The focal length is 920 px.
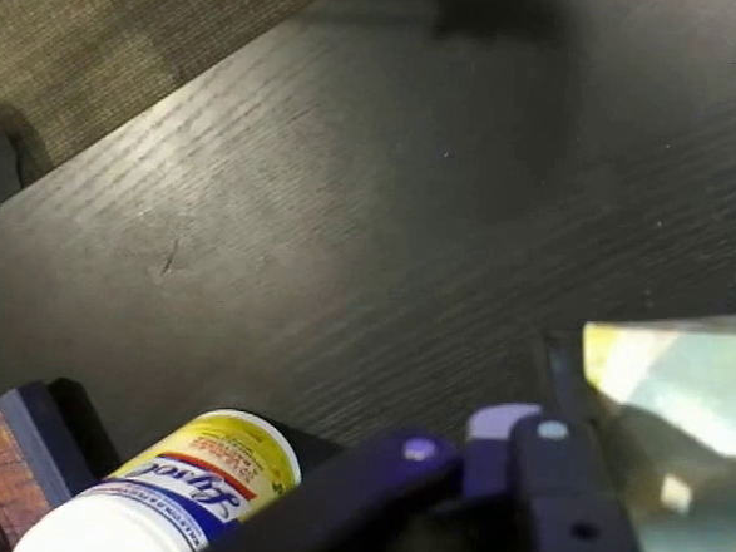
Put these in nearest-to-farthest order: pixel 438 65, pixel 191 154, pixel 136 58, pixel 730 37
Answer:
pixel 730 37 < pixel 438 65 < pixel 191 154 < pixel 136 58

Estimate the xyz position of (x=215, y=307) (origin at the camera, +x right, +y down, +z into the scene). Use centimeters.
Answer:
(-11.3, 2.4, 69.0)

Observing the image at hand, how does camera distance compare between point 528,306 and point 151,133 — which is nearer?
point 528,306

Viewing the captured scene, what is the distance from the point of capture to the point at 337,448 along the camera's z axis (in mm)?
682

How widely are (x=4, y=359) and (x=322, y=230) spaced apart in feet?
0.924

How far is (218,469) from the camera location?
0.588m

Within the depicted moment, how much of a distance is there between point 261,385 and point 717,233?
1.121ft

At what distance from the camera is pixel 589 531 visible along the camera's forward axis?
101mm

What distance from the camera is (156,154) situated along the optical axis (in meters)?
0.687

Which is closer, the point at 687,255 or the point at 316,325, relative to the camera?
the point at 687,255

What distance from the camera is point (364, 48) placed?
0.642 m

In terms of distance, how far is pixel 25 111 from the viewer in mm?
1515

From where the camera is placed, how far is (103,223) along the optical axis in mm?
704

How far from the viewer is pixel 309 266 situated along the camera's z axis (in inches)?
26.34

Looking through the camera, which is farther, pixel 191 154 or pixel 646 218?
pixel 191 154

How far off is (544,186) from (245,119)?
8.61 inches

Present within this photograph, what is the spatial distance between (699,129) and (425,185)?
0.185 m

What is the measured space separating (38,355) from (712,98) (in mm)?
530

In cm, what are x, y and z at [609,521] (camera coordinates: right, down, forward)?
(2.7, 2.8, 10.2)

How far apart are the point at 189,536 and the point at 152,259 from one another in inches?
9.78

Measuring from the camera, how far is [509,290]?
0.636m

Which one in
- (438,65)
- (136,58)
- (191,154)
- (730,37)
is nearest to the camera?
(730,37)

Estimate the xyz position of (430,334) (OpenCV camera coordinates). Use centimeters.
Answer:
(4.5, 4.2, 65.4)
